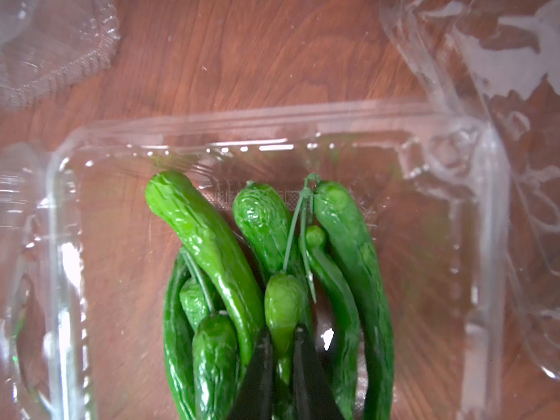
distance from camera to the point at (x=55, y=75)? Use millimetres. 137mm
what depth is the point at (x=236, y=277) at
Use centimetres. 9.3cm
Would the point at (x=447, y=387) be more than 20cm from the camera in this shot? no
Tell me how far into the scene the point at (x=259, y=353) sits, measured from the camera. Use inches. 3.1in
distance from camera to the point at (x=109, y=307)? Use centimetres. 14.1cm
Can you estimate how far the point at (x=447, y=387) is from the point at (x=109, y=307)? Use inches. 7.1in
